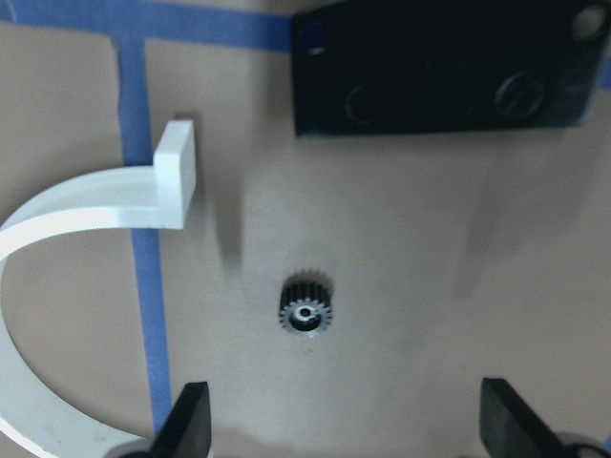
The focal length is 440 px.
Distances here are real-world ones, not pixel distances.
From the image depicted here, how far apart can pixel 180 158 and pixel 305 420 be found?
0.16 metres

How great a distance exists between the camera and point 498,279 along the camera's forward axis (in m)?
0.18

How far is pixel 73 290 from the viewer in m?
0.18

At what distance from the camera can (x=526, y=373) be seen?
0.688 ft

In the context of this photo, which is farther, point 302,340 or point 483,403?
point 302,340

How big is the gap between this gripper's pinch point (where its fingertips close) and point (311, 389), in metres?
0.06

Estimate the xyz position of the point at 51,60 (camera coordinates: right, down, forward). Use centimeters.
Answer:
(-7.6, -5.0, 13.0)

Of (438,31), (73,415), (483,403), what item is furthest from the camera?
(73,415)

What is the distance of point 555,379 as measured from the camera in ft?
0.70

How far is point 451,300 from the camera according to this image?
184 millimetres

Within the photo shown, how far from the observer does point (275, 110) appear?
0.459ft

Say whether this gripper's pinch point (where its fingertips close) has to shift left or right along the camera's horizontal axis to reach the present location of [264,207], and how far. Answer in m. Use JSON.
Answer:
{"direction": "left", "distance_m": 0.028}

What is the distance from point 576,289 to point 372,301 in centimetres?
8.4

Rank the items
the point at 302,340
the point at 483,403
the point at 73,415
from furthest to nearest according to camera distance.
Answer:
the point at 73,415 → the point at 302,340 → the point at 483,403

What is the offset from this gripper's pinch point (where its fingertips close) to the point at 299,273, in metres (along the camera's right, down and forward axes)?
(-0.016, -0.041, 0.015)

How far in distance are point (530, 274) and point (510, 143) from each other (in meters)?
0.06

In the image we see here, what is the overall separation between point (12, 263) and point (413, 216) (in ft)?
0.50

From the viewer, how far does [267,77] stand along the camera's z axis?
0.442ft

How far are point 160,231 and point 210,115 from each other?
0.161 feet

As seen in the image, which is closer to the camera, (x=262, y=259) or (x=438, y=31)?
(x=438, y=31)

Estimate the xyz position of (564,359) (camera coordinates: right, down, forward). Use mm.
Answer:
(119, 60, 205)

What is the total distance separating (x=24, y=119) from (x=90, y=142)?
0.067 ft

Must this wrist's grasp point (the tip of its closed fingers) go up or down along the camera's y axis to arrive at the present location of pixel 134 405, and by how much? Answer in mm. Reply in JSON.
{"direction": "down", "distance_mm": 28}

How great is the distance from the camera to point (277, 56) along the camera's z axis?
0.13m

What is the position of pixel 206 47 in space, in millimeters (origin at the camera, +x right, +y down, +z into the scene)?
(-30, -54, 130)

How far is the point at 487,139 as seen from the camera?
0.15 m

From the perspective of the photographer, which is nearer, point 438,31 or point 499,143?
point 438,31
